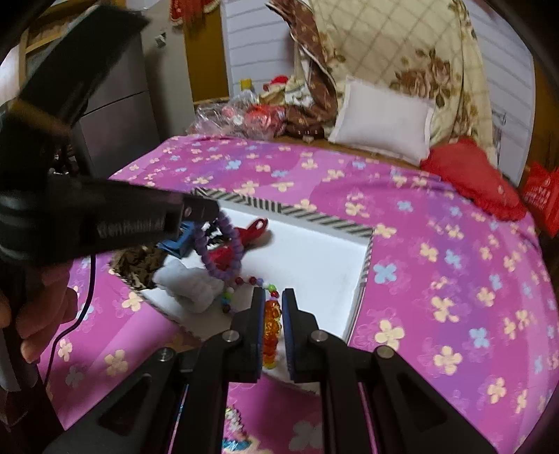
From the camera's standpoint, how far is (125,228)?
5.7 centimetres

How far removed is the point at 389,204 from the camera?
0.381 m

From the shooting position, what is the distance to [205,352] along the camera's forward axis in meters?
0.068

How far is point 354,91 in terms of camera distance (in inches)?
28.19

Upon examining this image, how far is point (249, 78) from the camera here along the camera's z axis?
0.970 meters

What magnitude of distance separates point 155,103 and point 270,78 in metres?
1.104

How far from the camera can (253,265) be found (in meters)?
0.288

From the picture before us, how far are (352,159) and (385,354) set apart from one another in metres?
0.575

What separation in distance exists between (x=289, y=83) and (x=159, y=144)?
1.026m

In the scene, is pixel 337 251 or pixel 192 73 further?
pixel 192 73

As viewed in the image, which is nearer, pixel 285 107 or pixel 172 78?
pixel 285 107

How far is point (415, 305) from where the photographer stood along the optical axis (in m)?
0.218

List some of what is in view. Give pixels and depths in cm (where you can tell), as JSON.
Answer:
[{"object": "multicoloured bead bracelet", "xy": [244, 285]}, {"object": "grey cabinet", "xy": [115, 115], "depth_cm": 89.8}, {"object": "purple bead bracelet", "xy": [219, 250]}, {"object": "orange bead bracelet", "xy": [271, 330]}]

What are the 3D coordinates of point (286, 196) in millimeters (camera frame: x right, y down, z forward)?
(32, -82, 402)

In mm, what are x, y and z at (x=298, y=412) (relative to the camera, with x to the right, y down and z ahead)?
(27, 162, 149)

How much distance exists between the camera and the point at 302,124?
0.754m

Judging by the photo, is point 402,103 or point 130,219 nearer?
point 130,219

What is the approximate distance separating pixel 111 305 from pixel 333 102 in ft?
3.271
